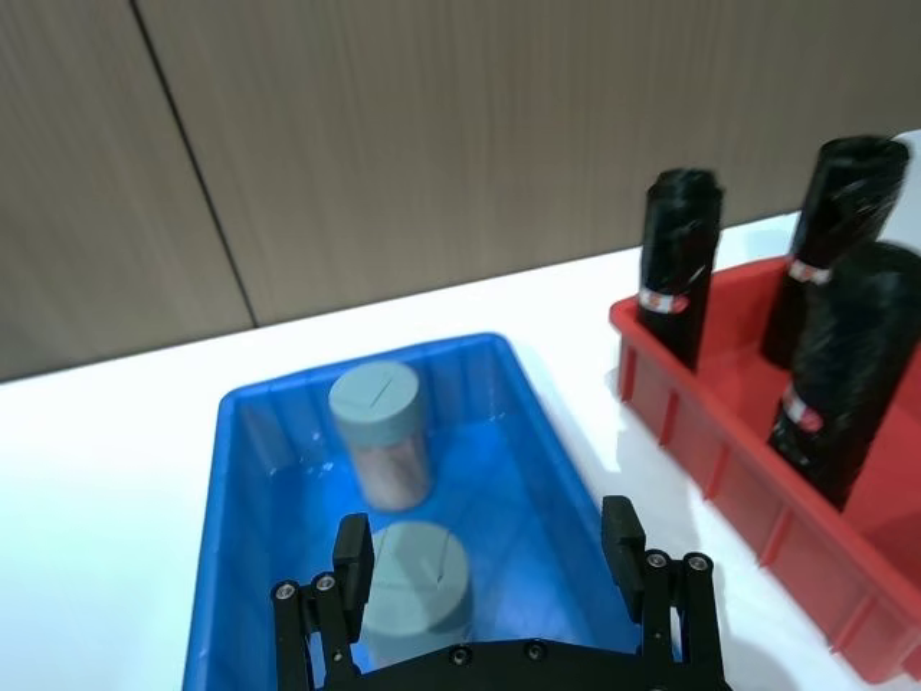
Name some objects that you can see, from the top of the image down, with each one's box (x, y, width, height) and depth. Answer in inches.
- black wrapped bottle: [761, 135, 148, 234]; 12.8 in
- black wrapped bottle: [639, 168, 83, 202]; 11.9 in
- black wrapped bottle: [768, 242, 153, 268]; 8.5 in
- red plastic tray: [610, 258, 311, 424]; 8.8 in
- blue plastic tray: [184, 334, 455, 356]; 13.9 in
- jar with gray lid: [328, 361, 102, 150]; 11.5 in
- jar with gray lid: [361, 521, 112, 146]; 8.1 in

